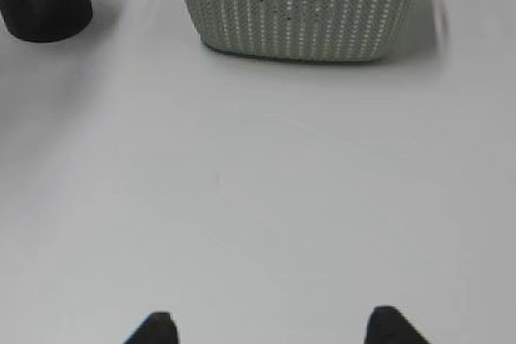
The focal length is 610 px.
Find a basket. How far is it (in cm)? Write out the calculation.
Position in the image: (292, 6)
Edge pixels: (188, 7), (411, 7)
Span in pixels = 411 - 188 = 223 px
True span ≈ 17.6 cm
Depth = focal length × true span / span in pixels = 610 × 17.6 / 223 = 48.1 cm
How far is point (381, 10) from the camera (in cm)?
47.1
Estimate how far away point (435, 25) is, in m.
0.55
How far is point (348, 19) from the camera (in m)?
0.48
